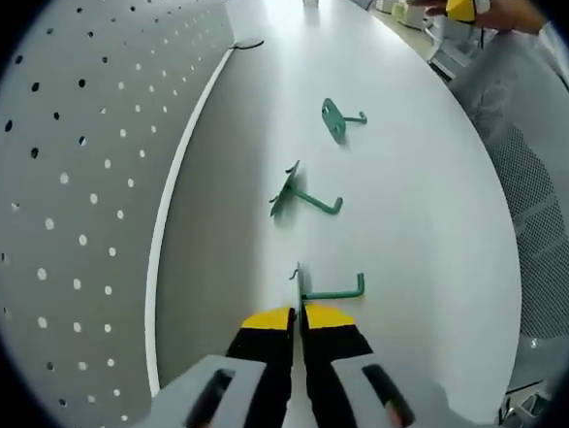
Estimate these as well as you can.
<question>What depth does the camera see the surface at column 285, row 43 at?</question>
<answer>around 26.6 cm</answer>
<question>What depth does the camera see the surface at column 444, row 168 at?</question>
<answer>around 14.8 cm</answer>
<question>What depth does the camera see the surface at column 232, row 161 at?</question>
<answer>around 17.2 cm</answer>
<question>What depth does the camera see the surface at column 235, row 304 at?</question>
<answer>around 12.8 cm</answer>
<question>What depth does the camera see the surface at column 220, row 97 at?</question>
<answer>around 21.4 cm</answer>
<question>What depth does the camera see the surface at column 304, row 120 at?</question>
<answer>around 18.2 cm</answer>
